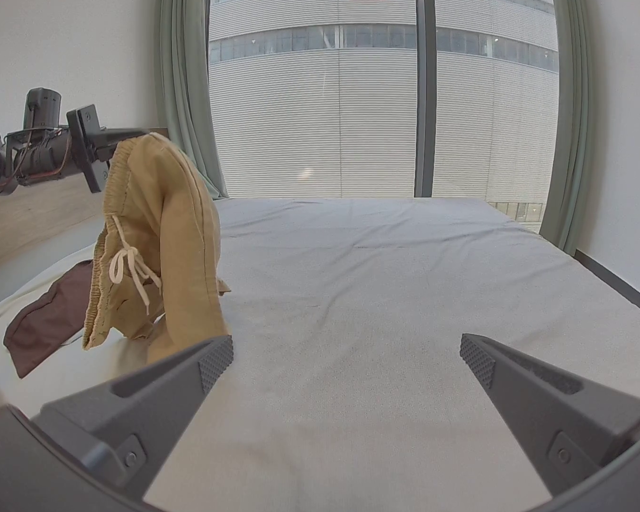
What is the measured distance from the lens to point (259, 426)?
322 millimetres

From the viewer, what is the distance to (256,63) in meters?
1.223

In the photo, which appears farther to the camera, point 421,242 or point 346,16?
point 346,16

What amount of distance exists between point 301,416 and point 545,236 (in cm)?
180.9

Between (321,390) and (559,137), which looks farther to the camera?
(559,137)

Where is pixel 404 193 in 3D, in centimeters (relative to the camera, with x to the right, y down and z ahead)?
(55.3, -39.8, 150.7)

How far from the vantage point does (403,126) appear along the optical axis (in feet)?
4.315

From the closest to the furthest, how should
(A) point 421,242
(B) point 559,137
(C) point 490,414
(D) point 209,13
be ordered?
(C) point 490,414 → (A) point 421,242 → (B) point 559,137 → (D) point 209,13

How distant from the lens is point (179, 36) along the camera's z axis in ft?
3.320

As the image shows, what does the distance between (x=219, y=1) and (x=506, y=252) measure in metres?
2.148

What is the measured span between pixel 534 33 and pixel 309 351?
2053mm

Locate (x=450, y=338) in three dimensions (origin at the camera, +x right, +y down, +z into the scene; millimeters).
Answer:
(243, 164, 424)

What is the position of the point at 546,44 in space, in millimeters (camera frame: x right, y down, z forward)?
(1429, -1282, 777)

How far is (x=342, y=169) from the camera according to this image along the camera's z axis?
1483 mm

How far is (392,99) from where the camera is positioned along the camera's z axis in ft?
4.096

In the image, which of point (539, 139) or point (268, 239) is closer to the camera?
point (268, 239)

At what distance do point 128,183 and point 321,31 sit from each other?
60.06 inches

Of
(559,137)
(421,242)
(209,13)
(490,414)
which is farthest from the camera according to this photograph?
(209,13)

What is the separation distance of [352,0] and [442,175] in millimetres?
1238

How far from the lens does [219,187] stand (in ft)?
4.900

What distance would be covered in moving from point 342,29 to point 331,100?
461 mm

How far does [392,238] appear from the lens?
33.42 inches

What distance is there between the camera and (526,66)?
894 millimetres
